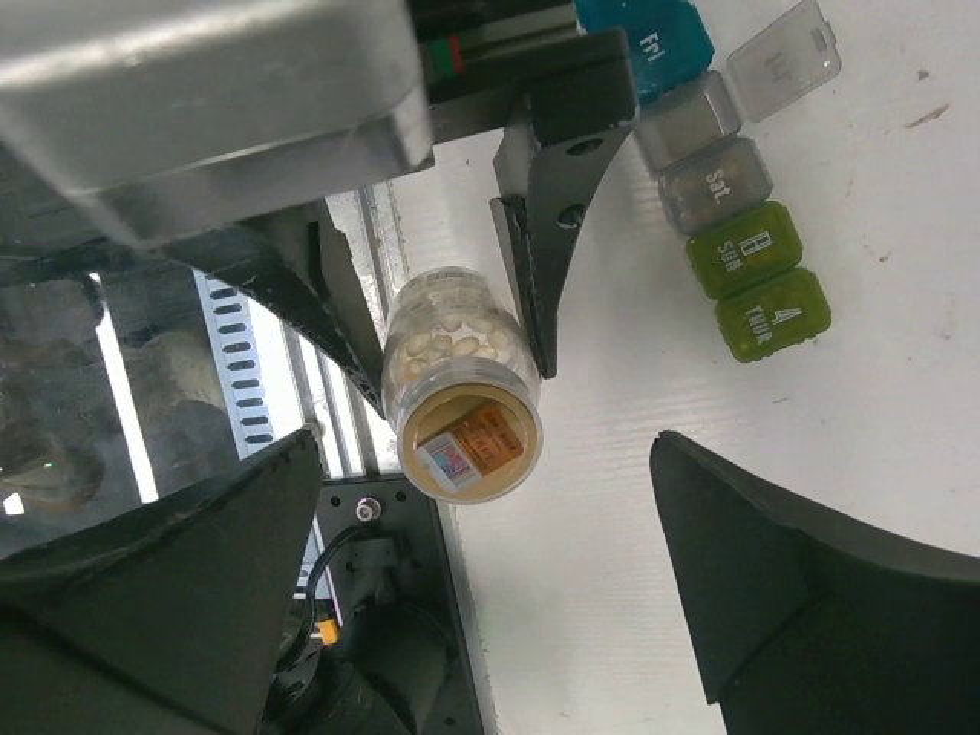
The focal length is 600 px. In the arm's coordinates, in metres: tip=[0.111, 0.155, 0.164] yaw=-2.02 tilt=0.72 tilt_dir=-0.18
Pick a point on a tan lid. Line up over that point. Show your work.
Tan lid: pixel (470, 437)
Spot straight below the gripper: (496, 430)
Error right in the picture ≈ -0.007 m
Error up in the picture ≈ -0.002 m
Picture right, in the arm's axes = (cos(yaw), sin(yaw)) = (cos(-2.02), sin(-2.02)) = (-0.434, -0.901)
Picture up, in the arm's axes = (-sin(yaw), cos(yaw)) = (0.901, -0.434)
Move = error right × picture right + error up × picture up = -0.007 × (-0.434, -0.901) + (-0.002) × (0.901, -0.434) = (0.001, 0.007) m
New position = tip + move = (0.111, 0.155) + (0.001, 0.007) = (0.112, 0.162) m
Length of the move = √(0.001² + 0.007²) = 0.007 m
Lined up before the move (within 0.02 m)? 0.007 < 0.02, so yes
